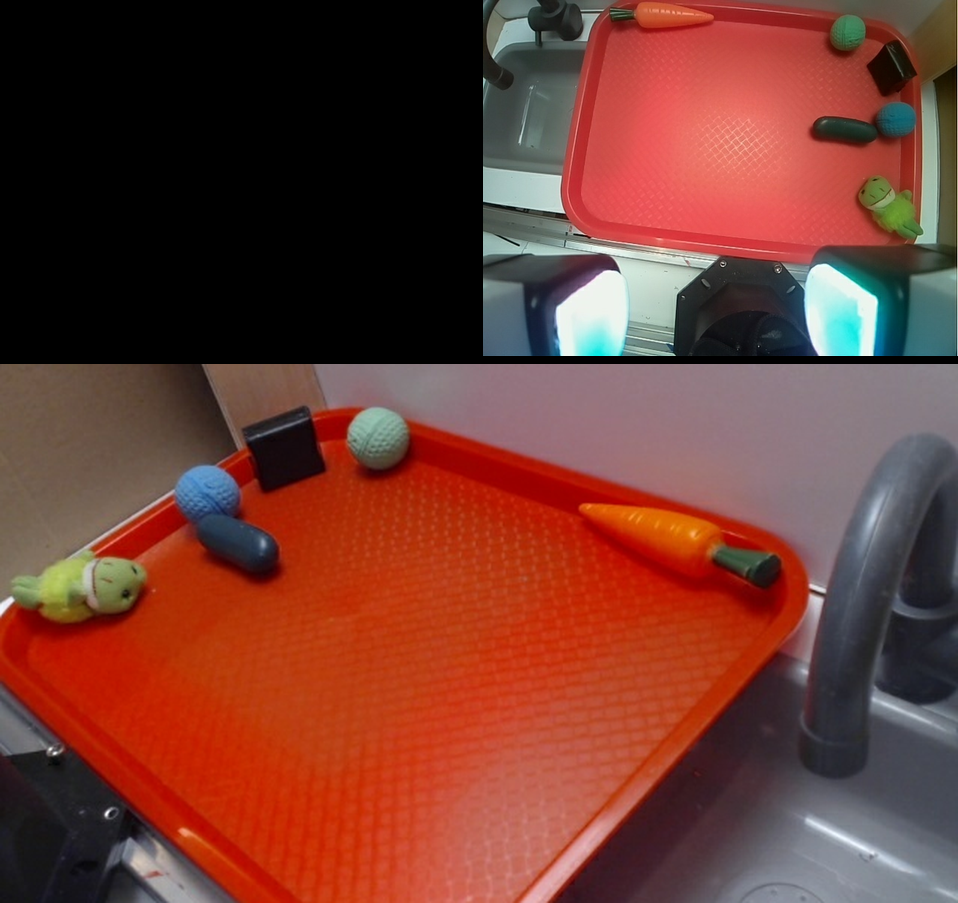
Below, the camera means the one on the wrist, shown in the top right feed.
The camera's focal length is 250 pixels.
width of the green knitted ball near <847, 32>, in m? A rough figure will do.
0.04 m
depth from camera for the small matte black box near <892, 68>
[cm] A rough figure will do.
26 cm
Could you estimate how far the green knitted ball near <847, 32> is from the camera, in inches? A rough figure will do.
10 in
